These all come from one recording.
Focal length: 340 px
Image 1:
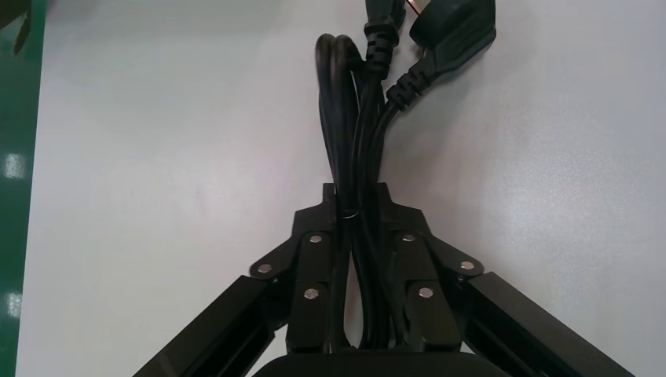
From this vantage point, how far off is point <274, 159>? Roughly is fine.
~21 cm
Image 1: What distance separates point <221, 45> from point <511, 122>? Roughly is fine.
~18 cm
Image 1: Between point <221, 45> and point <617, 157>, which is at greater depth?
Point <221, 45>
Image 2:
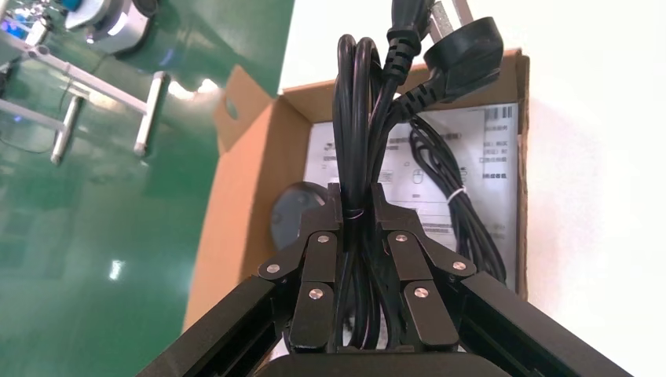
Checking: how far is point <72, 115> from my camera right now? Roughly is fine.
~205 cm
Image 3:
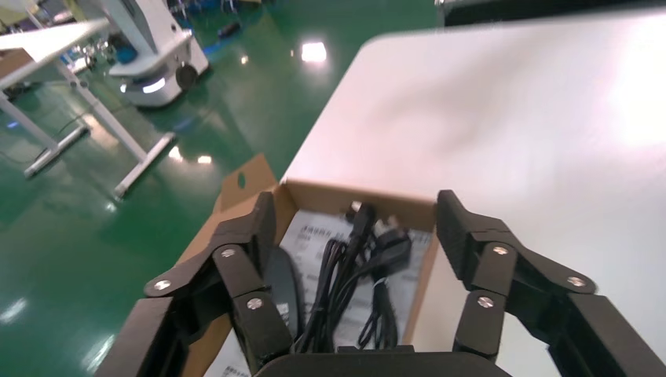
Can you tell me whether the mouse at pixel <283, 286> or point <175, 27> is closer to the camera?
The mouse at pixel <283, 286>
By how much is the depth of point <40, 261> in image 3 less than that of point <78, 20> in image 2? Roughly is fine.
32 cm
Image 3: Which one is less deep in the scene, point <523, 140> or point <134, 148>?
Point <523, 140>
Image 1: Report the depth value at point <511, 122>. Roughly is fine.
~17 cm
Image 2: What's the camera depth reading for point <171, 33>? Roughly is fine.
~185 cm
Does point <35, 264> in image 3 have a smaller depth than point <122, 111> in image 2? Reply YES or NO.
YES
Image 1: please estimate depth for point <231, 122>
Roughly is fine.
~22 cm
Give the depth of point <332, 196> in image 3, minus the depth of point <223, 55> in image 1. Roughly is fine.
15 cm
